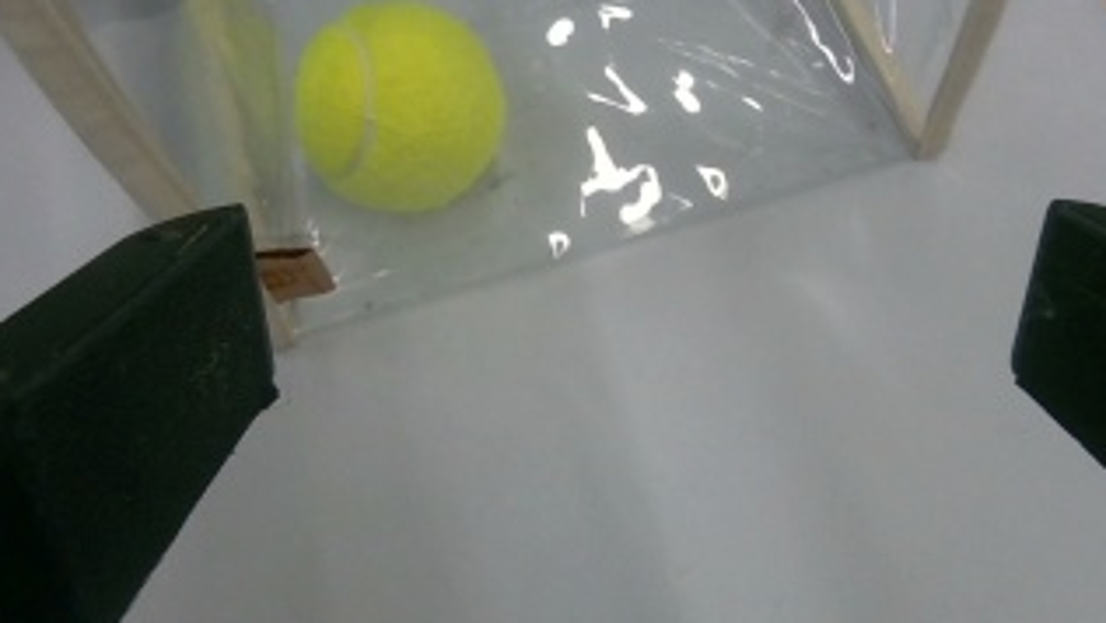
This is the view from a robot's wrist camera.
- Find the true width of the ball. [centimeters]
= 6.4
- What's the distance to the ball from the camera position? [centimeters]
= 22.1
